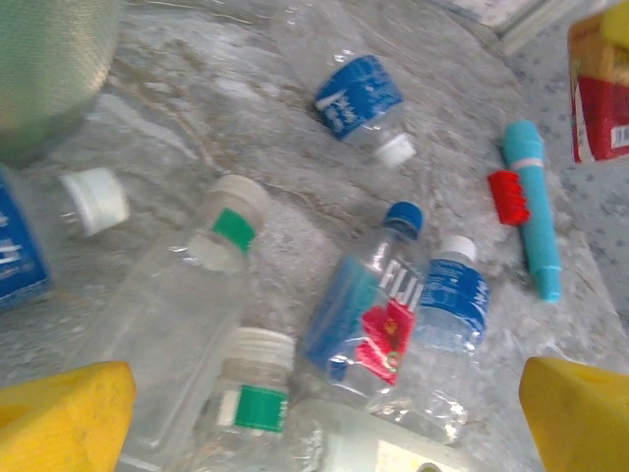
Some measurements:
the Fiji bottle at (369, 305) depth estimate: 9.5 inches
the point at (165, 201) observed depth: 9.7 inches
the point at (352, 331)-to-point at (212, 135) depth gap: 2.1 inches
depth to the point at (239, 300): 7.9 inches
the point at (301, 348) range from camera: 10.2 inches
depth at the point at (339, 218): 12.6 inches
